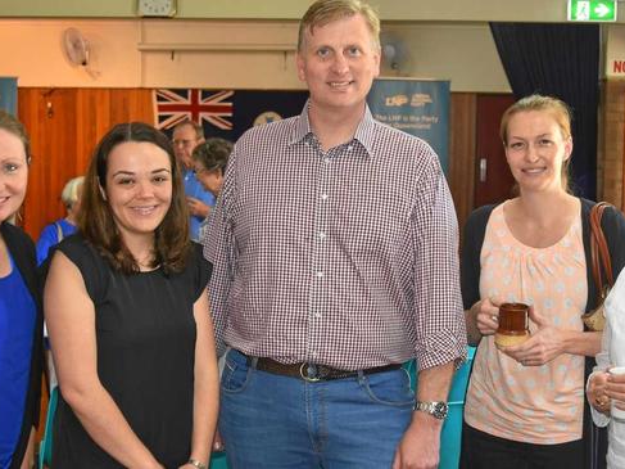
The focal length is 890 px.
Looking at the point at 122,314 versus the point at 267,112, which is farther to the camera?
the point at 267,112

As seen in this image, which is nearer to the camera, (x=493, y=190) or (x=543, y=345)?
(x=543, y=345)

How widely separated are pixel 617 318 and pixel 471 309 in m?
0.57

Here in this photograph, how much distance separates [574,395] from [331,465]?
2.37 feet

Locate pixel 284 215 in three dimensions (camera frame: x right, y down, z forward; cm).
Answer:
(-7, -5, 223)

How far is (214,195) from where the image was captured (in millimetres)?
5254

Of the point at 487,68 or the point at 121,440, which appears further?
the point at 487,68

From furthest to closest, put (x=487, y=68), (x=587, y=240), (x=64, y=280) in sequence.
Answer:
(x=487, y=68)
(x=587, y=240)
(x=64, y=280)

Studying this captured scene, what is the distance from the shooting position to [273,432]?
87.0 inches

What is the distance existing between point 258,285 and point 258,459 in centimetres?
43

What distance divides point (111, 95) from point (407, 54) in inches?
143

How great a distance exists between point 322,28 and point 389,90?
263 inches

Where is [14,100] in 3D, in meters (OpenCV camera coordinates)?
(-3.20, -1.44, 9.68)

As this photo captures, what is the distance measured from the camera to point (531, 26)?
9444mm

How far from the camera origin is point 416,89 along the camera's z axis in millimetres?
8813

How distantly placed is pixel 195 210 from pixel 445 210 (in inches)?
118

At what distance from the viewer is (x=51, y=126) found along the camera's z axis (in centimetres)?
1113

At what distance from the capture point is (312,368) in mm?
2180

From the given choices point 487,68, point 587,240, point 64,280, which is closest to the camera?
point 64,280

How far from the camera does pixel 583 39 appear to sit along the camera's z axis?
944 cm

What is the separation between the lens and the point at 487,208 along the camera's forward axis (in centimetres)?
267

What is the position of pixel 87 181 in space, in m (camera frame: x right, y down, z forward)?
(-0.54, -0.13, 2.16)

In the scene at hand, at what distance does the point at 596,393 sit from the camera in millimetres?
1988
